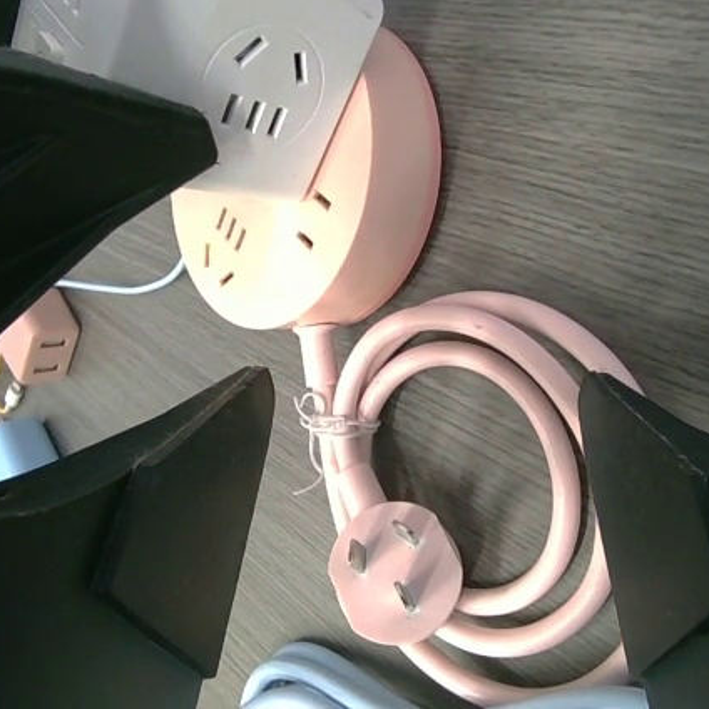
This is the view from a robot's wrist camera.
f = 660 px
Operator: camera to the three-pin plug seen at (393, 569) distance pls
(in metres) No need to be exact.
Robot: It's 0.18 m away.
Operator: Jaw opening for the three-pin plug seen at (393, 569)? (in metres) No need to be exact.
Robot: Somewhere near 0.04 m.
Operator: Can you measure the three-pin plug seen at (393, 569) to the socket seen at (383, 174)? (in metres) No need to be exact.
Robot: approx 0.11 m
